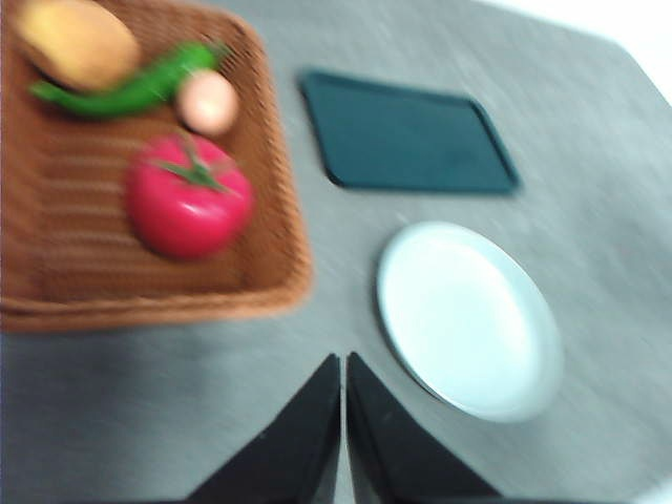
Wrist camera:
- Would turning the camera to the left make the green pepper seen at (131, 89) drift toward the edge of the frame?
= no
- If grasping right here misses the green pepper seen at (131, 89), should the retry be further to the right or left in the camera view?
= left
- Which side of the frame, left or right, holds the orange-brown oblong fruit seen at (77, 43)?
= left
